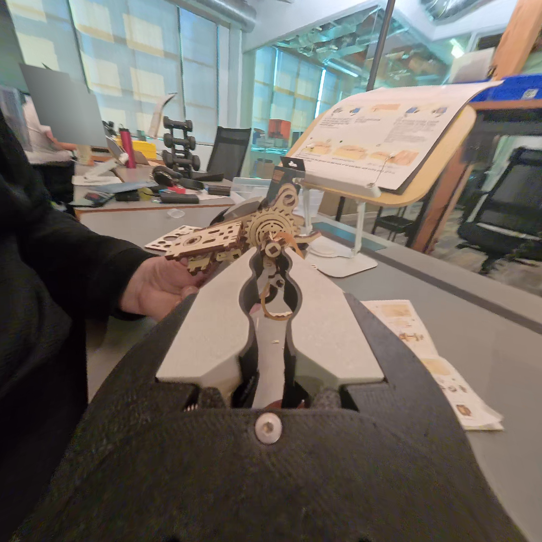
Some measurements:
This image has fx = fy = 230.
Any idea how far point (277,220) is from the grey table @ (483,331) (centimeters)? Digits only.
40.3
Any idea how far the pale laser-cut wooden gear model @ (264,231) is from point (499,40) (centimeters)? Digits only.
482.3
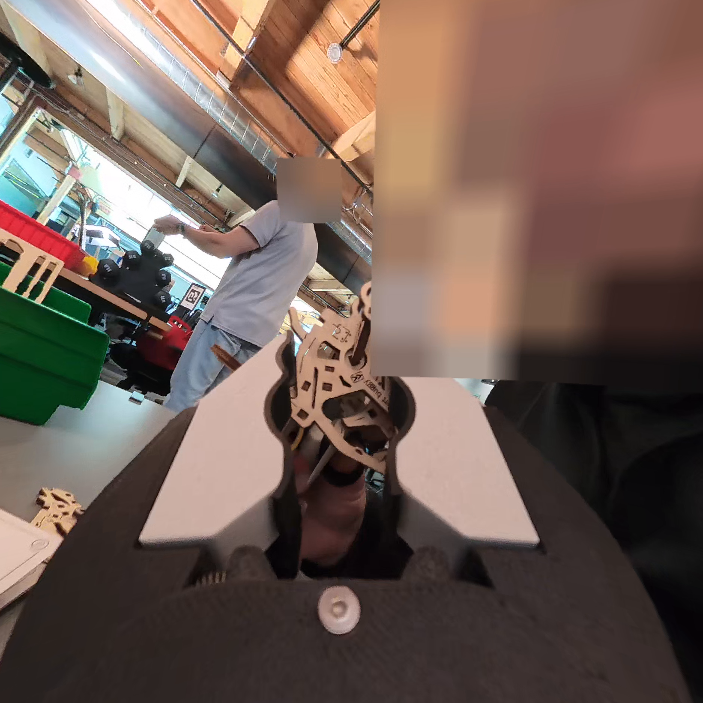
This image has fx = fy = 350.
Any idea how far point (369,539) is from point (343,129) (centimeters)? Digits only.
434.5
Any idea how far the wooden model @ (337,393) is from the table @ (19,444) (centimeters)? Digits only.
29.1
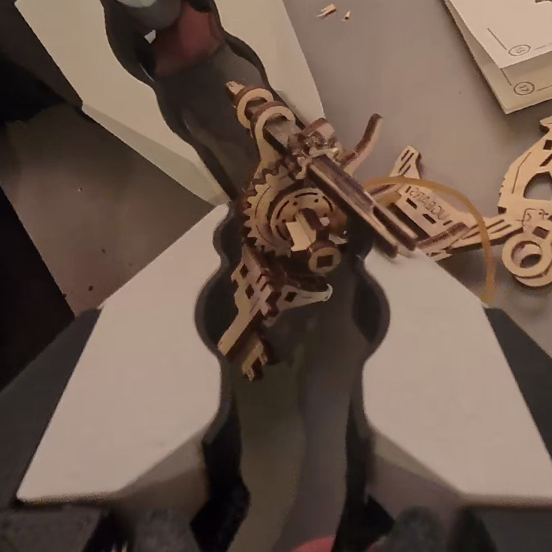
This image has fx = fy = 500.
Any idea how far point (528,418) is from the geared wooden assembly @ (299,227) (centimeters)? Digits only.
7.8
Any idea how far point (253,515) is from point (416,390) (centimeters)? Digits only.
10.6
